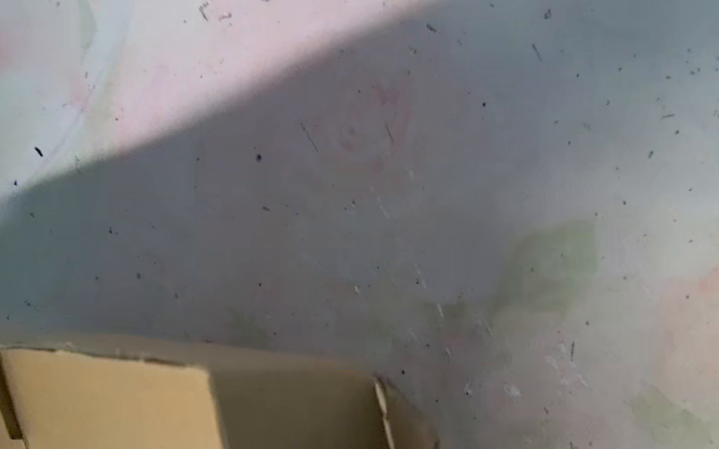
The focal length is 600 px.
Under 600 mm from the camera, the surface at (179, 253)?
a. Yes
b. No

a

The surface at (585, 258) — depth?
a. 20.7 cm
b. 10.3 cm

a

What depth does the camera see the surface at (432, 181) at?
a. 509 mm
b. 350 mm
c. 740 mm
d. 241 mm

d

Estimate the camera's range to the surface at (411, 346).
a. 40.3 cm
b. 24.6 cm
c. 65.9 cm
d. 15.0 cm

b

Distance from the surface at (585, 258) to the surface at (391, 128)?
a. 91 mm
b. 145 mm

a

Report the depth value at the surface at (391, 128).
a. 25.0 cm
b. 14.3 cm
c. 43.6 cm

a

